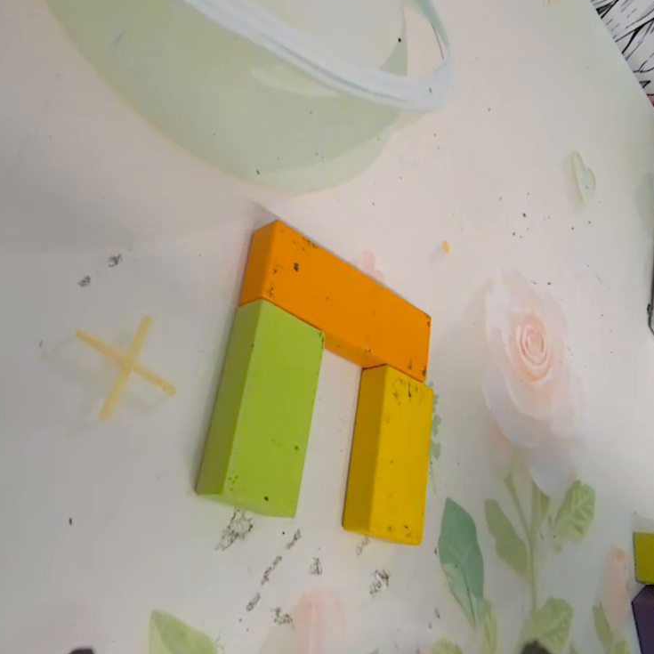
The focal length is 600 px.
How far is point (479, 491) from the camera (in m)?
0.283
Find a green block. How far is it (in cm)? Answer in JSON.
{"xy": [264, 401], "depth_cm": 19.0}
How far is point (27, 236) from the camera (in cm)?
16.2
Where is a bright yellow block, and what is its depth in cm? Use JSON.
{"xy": [395, 401], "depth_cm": 23.1}
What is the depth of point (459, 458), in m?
0.276
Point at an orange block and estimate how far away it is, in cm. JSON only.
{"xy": [371, 327], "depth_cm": 23.0}
